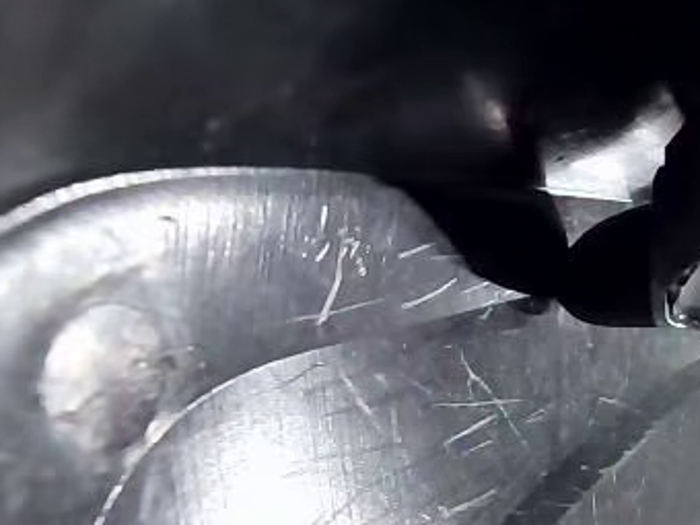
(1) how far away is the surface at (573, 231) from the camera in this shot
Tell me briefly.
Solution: Somewhere near 10.5 centimetres.
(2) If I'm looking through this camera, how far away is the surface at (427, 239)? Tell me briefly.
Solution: Somewhere near 10.0 centimetres.
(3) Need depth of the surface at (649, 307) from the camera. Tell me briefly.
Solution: That's 9.1 centimetres.
